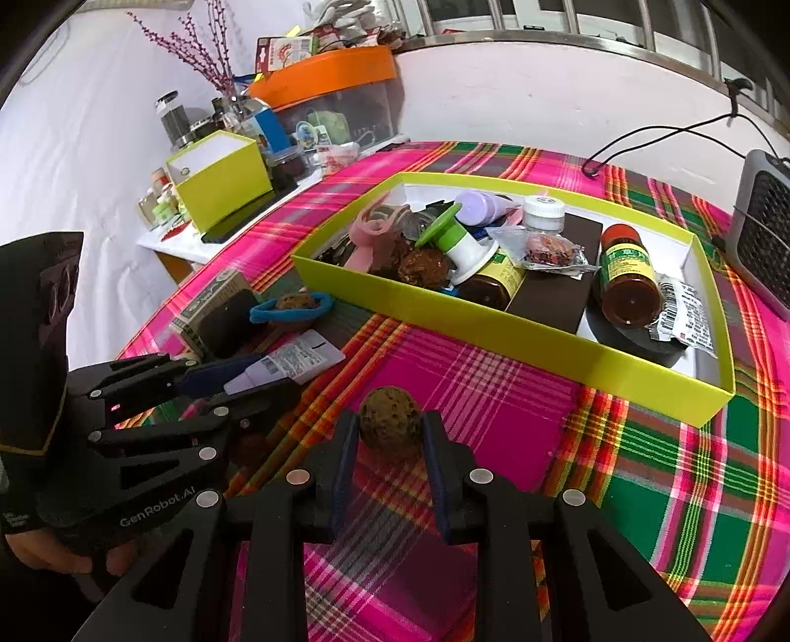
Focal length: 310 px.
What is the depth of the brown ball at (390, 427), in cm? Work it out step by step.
Physical size ≈ 3.0 cm
Edge pixels: (389, 386), (391, 461)
Apparent size = sqrt((391 - 389)^2 + (461 - 386)^2) = 75 px
Depth = focal length * physical size / apparent size = 310 * 3.0 / 75 = 12.4 cm
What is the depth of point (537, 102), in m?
0.377
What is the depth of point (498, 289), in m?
0.140
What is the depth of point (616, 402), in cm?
11.9
